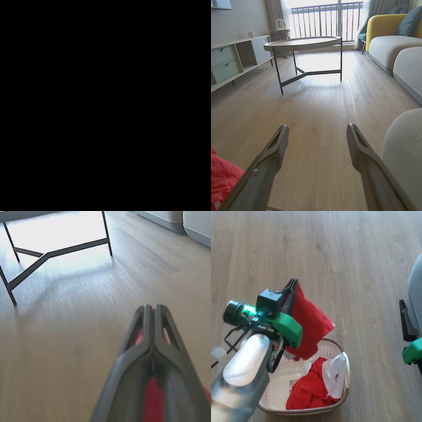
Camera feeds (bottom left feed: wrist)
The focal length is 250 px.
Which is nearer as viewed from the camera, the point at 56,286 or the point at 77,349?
the point at 77,349

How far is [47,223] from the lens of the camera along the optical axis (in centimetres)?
268.3

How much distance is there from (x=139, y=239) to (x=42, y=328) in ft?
3.395

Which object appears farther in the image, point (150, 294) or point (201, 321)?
point (150, 294)

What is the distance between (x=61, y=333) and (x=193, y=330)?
0.533m

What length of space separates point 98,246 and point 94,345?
105.5 centimetres

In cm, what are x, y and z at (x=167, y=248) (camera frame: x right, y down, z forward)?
(40.3, -44.9, 158.6)

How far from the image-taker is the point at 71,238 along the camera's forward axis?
208.2cm

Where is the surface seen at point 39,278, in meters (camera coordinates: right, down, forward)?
(-0.388, -0.230, 1.583)

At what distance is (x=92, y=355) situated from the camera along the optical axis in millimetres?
947

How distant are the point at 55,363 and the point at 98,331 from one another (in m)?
0.196

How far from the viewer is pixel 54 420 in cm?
77.6

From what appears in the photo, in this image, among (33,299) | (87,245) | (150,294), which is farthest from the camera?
(87,245)

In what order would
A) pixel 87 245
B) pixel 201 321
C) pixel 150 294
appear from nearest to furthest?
1. pixel 201 321
2. pixel 150 294
3. pixel 87 245

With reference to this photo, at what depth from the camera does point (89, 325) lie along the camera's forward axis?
1093 mm

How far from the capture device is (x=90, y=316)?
1148 mm

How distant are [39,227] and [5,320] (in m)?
1.605

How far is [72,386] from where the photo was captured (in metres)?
0.860

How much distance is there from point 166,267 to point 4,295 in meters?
0.898

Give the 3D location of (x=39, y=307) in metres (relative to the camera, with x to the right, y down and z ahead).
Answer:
(-0.313, -0.052, 1.314)

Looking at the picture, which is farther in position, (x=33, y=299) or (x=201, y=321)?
(x=33, y=299)

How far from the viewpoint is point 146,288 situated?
1.237 m

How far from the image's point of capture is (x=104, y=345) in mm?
974
